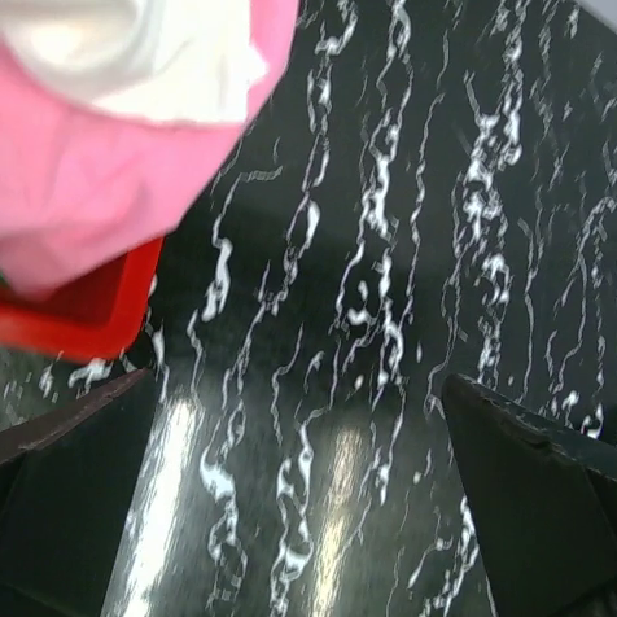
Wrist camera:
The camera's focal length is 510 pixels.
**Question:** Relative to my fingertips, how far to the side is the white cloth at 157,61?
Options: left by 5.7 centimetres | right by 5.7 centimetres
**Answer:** left by 5.7 centimetres

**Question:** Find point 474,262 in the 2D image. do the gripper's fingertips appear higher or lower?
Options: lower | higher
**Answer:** lower

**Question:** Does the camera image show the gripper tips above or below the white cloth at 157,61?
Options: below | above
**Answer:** below

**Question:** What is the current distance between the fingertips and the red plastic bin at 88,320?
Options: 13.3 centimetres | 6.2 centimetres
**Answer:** 13.3 centimetres

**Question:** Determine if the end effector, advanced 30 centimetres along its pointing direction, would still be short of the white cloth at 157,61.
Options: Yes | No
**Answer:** No

